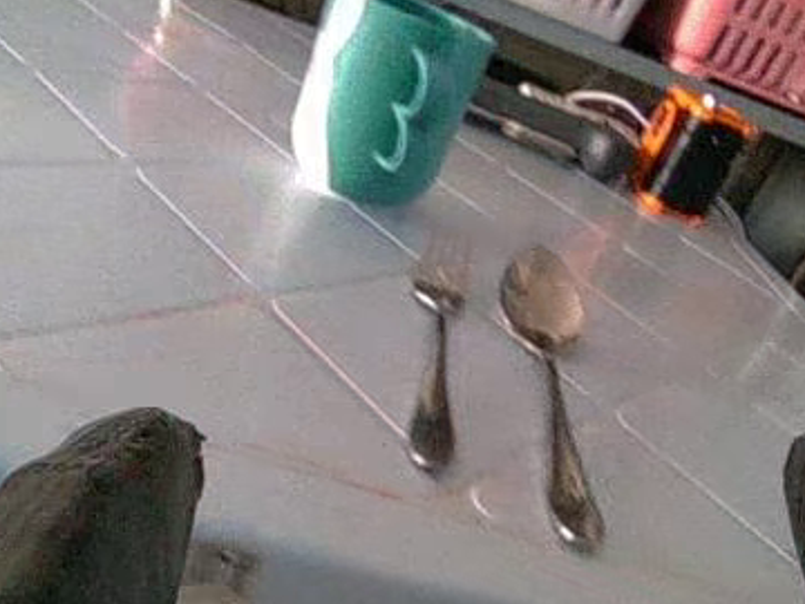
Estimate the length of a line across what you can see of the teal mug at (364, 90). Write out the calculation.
Real span ≈ 7.7 cm
Endpoints: (308, 69), (459, 127)
Span in pixels = √((459 − 308)² + (127 − 69)²) = 162 px
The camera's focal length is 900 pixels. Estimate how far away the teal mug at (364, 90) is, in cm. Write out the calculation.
Distance from the camera = focal length × real span / span in pixels = 900 × 7.7 / 162 = 42.8 cm
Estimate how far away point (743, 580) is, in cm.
27.9
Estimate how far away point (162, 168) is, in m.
0.397
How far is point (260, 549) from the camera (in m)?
0.224
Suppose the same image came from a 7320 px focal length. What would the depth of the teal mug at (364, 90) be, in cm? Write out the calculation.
Distance from the camera = focal length × real span / span in pixels = 7320 × 7.7 / 162 = 347.9 cm
